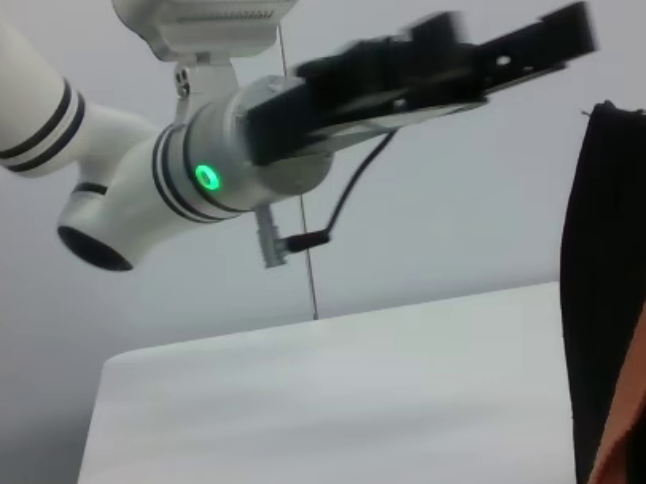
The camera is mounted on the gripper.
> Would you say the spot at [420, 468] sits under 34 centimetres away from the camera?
no
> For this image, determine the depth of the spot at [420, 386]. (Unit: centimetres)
66.9 centimetres or so.
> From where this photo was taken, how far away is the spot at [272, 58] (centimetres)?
It's about 84.0 centimetres away.
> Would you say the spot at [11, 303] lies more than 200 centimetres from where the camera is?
no
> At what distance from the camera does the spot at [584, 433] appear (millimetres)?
Somewhere near 328 millimetres.
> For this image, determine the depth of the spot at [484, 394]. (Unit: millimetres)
That's 642 millimetres.
